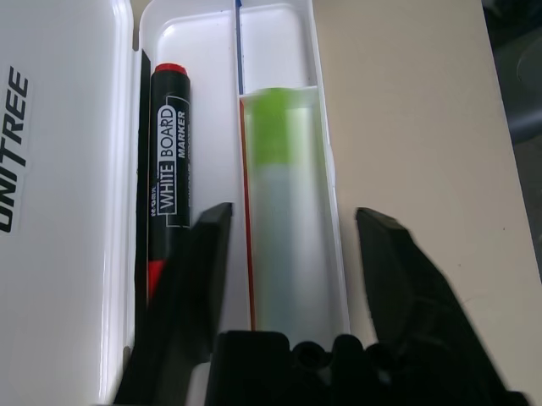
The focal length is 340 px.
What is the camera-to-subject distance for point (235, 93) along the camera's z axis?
0.17 metres

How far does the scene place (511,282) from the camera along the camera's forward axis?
0.14 meters

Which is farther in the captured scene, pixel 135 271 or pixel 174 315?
pixel 135 271

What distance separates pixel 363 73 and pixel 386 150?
1.68 inches

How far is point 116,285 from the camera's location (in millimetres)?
132

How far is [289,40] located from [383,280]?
135 millimetres

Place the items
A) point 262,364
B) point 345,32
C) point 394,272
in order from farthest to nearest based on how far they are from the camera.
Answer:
point 345,32 → point 394,272 → point 262,364

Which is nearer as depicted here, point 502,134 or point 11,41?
point 11,41

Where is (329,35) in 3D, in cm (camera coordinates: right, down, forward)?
(3.0, -9.0, 17.4)

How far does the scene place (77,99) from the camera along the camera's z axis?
0.433 feet

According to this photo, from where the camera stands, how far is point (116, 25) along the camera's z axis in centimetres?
16.0

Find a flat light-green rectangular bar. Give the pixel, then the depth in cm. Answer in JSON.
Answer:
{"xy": [288, 211], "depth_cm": 15.0}

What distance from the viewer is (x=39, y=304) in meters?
0.10

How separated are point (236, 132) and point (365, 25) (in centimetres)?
8.9

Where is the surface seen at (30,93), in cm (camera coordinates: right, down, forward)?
(-8.2, -3.9, 11.3)

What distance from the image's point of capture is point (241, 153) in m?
0.16

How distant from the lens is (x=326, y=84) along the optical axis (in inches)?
6.61

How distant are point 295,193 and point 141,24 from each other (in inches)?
4.89
